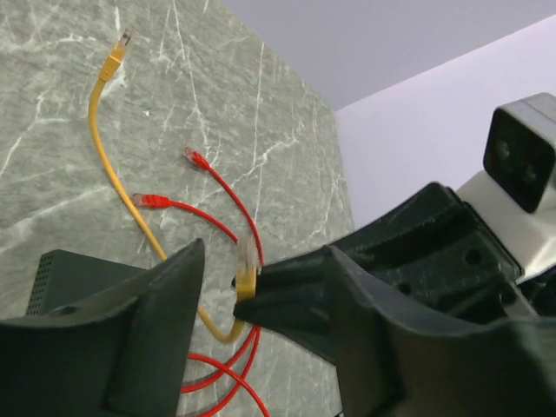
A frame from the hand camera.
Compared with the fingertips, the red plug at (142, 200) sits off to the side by 13.5 cm left.
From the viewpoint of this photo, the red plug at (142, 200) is 35.1 cm away.
